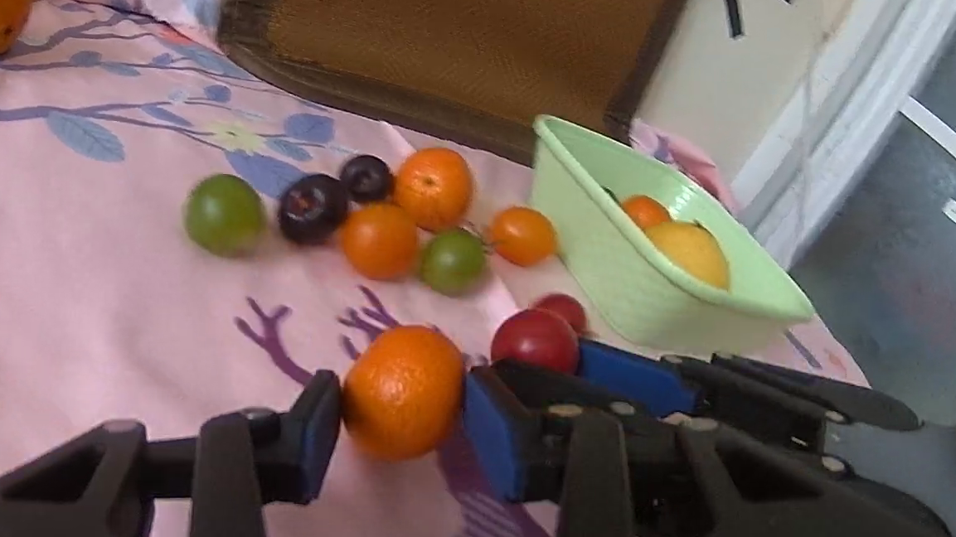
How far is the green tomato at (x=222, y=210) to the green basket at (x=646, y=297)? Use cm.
20.0 cm

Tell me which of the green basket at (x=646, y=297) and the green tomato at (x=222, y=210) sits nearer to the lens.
the green tomato

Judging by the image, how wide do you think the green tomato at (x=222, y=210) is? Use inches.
1.2 in

